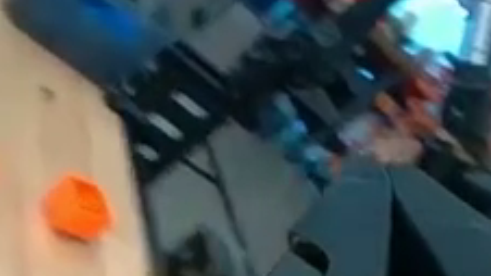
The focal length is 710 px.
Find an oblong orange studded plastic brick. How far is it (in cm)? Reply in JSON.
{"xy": [77, 203], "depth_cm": 44.2}
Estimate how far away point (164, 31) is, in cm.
65.6
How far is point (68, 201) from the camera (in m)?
0.441
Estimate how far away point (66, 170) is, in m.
0.503
